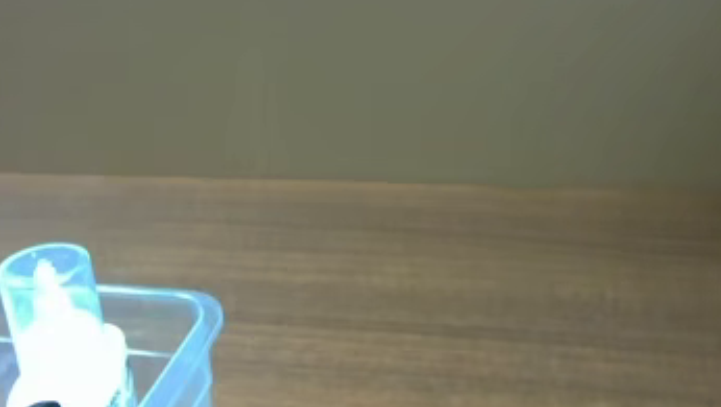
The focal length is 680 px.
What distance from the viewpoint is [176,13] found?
0.611 meters

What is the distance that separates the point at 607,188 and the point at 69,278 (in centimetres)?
49.4

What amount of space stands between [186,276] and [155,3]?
0.840ft

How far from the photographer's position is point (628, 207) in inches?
22.50

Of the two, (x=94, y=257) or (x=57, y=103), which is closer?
(x=94, y=257)

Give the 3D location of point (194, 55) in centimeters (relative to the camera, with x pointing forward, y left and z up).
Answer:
(62.5, 14.9, 13.5)

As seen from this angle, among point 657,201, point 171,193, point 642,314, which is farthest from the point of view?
point 171,193

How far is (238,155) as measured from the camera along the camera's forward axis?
66.2 centimetres

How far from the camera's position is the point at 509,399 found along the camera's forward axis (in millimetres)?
371

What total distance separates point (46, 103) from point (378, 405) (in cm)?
47.9

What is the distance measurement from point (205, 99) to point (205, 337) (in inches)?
15.88

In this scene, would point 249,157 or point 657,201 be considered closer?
point 657,201

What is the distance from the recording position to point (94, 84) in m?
0.655

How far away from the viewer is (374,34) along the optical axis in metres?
0.588

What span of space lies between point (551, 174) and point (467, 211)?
0.099 meters

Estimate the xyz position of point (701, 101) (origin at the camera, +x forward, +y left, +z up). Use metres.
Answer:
(0.564, -0.297, 0.089)

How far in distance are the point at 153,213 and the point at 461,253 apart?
275mm

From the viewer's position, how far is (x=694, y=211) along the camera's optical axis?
55.6 cm

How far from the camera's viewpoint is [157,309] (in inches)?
12.00

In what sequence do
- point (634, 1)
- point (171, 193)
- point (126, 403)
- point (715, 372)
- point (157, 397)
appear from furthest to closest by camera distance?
point (171, 193) → point (634, 1) → point (715, 372) → point (126, 403) → point (157, 397)

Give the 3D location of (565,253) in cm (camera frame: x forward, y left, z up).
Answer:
(50.8, -15.8, -3.8)

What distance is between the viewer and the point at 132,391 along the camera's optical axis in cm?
28.7

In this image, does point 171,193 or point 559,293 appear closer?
point 559,293
